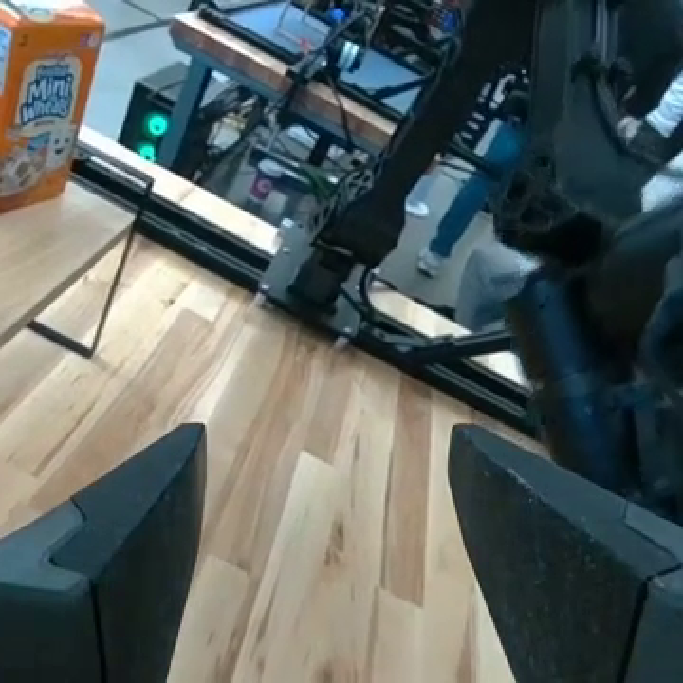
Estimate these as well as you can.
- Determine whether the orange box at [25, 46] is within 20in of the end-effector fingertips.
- yes
